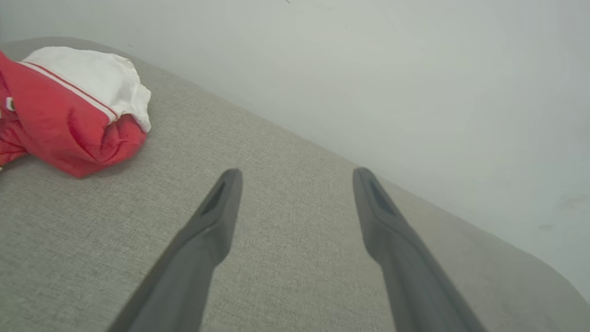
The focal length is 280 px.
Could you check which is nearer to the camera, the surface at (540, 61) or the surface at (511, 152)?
The surface at (540, 61) is closest.
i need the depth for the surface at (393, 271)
It's roughly 7.1 cm from the lens.
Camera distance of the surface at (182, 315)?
Its depth is about 6.5 cm.
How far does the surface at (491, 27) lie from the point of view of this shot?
Approximately 50.4 cm.
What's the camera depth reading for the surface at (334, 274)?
I'd say 28.2 cm.
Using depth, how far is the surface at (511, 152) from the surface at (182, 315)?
Close to 77.9 cm.
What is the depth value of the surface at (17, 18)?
Roughly 61.6 cm from the viewpoint.
